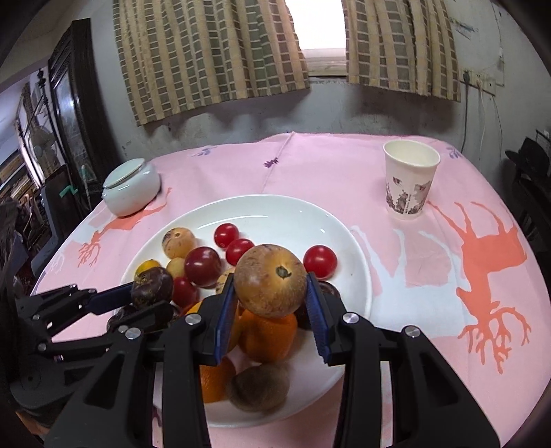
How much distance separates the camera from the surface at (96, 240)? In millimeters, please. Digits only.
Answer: 321
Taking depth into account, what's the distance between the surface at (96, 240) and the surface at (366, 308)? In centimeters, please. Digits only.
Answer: 46.7
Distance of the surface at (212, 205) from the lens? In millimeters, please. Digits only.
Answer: 273
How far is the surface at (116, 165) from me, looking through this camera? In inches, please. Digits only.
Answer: 44.7
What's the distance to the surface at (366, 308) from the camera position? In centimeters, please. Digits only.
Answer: 13.5
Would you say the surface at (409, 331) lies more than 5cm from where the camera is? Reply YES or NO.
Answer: YES.
